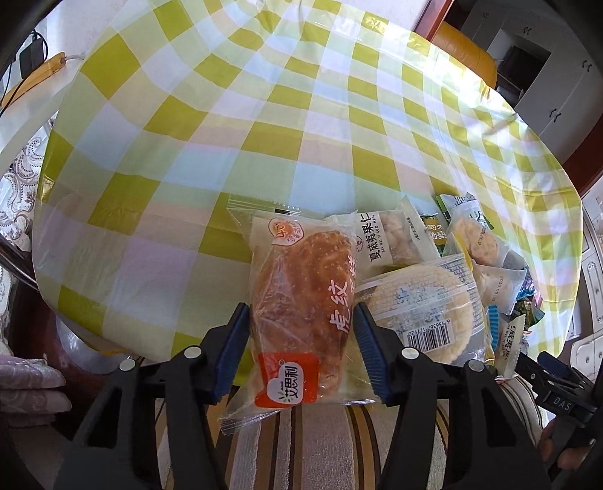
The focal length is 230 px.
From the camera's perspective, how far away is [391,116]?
313mm

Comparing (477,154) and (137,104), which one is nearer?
(137,104)

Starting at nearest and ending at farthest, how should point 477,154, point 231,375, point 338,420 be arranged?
point 231,375 → point 338,420 → point 477,154

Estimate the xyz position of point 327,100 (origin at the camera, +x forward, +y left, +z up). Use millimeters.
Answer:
(283, -36, 216)

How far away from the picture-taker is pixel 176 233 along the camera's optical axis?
0.150 metres

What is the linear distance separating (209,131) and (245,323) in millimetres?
198

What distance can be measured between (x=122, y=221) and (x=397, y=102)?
44.6 cm

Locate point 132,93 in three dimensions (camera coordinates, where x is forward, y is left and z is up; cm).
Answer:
(14.4, 17.1, 15.8)

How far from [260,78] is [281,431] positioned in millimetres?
385

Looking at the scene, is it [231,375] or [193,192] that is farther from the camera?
[193,192]

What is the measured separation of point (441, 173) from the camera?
0.900 feet

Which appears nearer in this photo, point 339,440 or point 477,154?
point 339,440

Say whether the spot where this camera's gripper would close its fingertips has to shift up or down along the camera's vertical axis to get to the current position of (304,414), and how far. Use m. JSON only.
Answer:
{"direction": "down", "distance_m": 0.060}

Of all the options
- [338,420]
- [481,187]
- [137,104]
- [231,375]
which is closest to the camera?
[231,375]

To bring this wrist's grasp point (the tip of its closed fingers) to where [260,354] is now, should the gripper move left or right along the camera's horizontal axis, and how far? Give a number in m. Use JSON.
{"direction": "left", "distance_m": 0.017}

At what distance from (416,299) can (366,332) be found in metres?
0.042

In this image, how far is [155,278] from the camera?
132 millimetres

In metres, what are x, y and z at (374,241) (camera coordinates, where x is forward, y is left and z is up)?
(0.169, -0.054, 0.007)

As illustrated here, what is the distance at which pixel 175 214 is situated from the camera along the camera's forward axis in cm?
15.5

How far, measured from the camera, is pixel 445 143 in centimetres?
33.1

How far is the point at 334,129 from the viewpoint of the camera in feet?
0.822

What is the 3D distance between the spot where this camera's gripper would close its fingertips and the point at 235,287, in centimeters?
4.6

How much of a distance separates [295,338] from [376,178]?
0.627 feet

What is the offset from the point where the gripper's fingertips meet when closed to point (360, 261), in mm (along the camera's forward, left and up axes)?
(33, -42, 27)

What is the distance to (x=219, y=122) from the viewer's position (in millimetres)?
211

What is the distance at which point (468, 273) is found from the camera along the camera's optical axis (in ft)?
0.357

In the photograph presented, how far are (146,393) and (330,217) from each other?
0.551 ft
